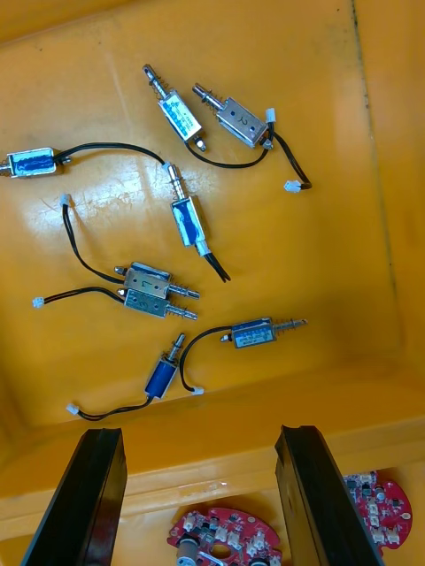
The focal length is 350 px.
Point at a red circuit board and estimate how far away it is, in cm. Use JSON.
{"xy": [243, 537], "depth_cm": 27.9}
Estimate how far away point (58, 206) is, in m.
0.238
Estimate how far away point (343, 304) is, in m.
0.248
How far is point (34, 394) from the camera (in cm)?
27.2
